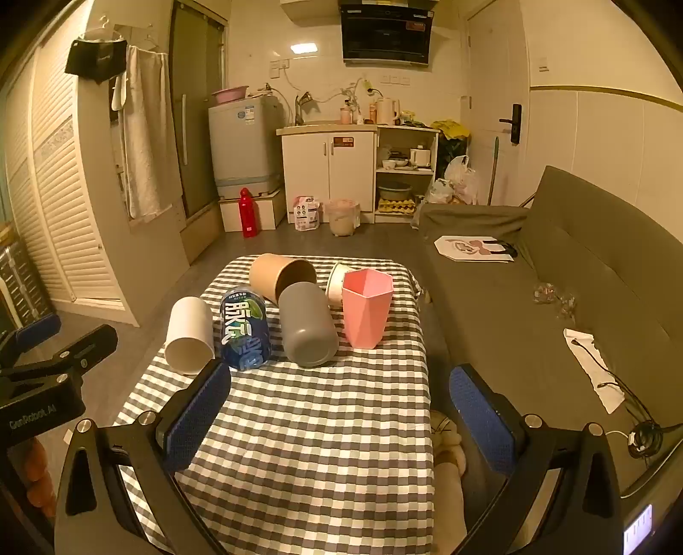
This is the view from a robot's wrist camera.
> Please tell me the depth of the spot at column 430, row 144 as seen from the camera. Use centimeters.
I'd estimate 186.9cm.
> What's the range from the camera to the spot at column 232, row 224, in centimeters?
About 201.9cm from the camera.
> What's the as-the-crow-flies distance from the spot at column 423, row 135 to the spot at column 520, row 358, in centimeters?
approx 194.3cm
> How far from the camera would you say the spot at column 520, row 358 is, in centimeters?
Roughly 55.4cm from the viewpoint.
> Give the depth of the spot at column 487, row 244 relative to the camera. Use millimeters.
Depth: 1045mm.
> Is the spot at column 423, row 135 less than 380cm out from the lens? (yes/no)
yes
